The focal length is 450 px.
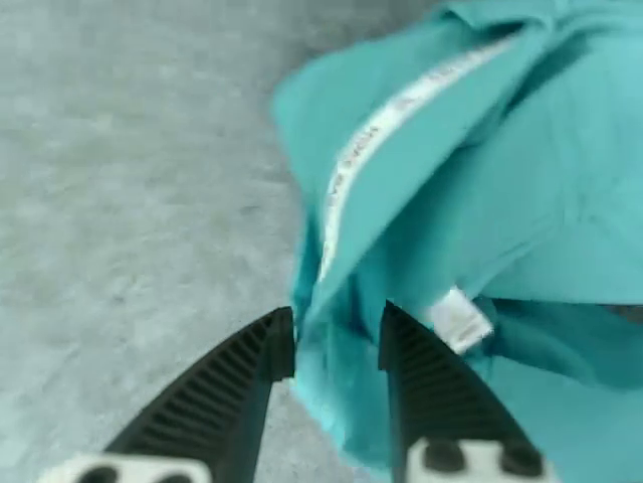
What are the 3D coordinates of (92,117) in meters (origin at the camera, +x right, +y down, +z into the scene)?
(-0.094, -0.052, 0.189)

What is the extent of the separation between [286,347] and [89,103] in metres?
0.14

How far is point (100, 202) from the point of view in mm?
194

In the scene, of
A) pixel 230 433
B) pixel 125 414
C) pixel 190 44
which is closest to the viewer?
pixel 230 433

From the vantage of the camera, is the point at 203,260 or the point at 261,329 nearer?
the point at 261,329

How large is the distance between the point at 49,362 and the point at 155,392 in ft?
0.17

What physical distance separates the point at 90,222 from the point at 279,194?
3.28 inches

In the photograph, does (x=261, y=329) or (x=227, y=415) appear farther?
(x=261, y=329)

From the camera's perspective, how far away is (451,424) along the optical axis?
0.09m

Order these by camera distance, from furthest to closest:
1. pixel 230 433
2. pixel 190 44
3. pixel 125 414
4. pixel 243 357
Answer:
pixel 125 414 → pixel 190 44 → pixel 243 357 → pixel 230 433

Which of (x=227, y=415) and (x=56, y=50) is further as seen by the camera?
(x=56, y=50)

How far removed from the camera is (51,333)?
8.11 inches

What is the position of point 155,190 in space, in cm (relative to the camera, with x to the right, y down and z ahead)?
(-6.9, -2.2, 19.2)

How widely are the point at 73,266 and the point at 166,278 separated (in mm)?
42

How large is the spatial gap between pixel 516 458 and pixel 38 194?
0.668 feet

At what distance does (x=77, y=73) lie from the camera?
18.6 centimetres

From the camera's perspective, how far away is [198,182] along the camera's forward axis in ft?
0.62

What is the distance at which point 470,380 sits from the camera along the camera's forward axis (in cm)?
9.7

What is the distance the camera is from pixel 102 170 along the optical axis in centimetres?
19.2

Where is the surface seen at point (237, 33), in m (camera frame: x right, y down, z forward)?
(-0.032, -0.082, 0.178)

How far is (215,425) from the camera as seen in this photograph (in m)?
0.09

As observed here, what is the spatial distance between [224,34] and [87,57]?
5.8 cm

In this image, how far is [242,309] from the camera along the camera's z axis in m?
0.20
